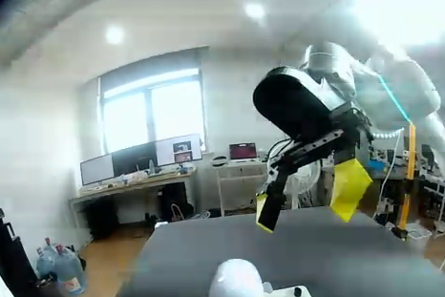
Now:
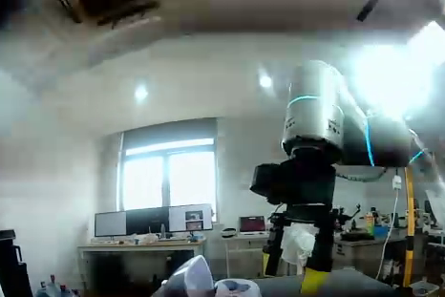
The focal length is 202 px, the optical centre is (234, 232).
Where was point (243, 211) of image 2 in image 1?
[232, 138]
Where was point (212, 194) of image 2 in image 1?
[200, 124]
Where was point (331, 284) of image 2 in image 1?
[330, 221]
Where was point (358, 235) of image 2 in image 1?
hidden
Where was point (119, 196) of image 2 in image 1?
[103, 139]
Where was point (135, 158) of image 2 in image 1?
[114, 98]
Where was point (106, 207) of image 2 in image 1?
[90, 153]
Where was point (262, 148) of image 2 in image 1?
[250, 74]
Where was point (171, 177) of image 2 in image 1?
[155, 111]
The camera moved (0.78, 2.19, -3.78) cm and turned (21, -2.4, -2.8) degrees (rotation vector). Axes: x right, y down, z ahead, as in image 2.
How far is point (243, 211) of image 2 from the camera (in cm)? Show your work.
Same point in image 1: (232, 138)
Lens distortion: too large to triangulate
Depth ≈ 284.1 cm
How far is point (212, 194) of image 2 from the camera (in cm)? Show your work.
Same point in image 1: (200, 124)
Lens distortion: too large to triangulate
Depth ≈ 288.4 cm
